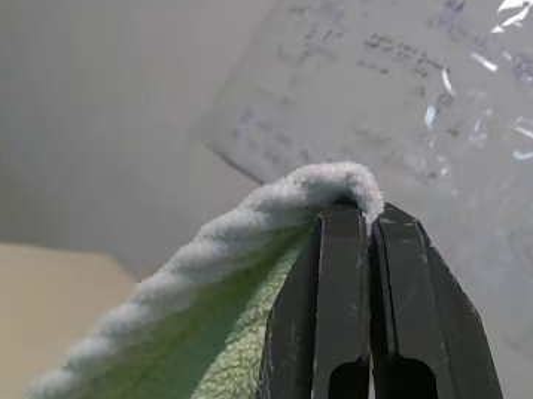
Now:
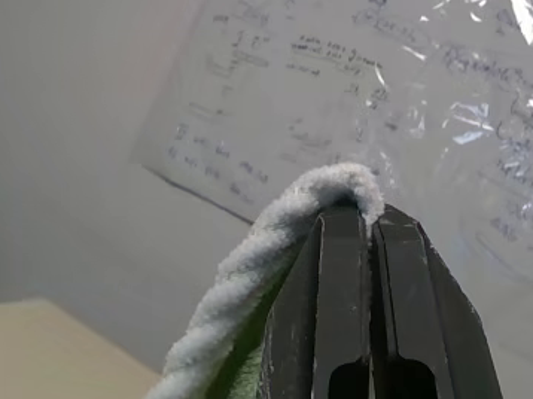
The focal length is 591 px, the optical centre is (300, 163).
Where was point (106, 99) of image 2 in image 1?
[178, 76]
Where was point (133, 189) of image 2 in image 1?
[193, 166]
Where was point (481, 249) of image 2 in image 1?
[531, 264]
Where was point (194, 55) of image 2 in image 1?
[267, 43]
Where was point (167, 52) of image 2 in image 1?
[241, 38]
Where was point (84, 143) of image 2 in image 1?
[152, 117]
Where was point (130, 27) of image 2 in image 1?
[208, 11]
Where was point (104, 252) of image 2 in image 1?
[159, 222]
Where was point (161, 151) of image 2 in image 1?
[224, 132]
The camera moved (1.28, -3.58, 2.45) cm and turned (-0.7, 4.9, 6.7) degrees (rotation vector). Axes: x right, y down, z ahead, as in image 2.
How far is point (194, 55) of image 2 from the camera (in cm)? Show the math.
Same point in image 1: (267, 43)
Lens distortion: small
Corrected for the turn = (267, 43) rotated by (0.7, -4.9, -6.7) degrees = (201, 42)
Parallax in y = 42 - 55 = -13 px
Pixels from centre = 42 - 163 = -121 px
Depth = (focal length * move down - pixels from centre * move ahead) / parallax = (591 * (-3.58) - (-121) * 2.45) / (-13) = (-2115.78 - (-296.45)) / (-13) = -1819.33 / (-13) = 139.9 cm
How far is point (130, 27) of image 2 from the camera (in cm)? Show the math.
Same point in image 1: (208, 11)
Lens distortion: small
Corrected for the turn = (208, 11) rotated by (0.7, -4.9, -6.7) degrees = (137, 15)
Parallax in y = 15 - 27 = -12 px
Pixels from centre = 15 - 163 = -148 px
Depth = (focal length * move down - pixels from centre * move ahead) / parallax = (591 * (-3.58) - (-148) * 2.45) / (-12) = (-2115.78 - (-362.6)) / (-12) = -1753.18 / (-12) = 146.1 cm
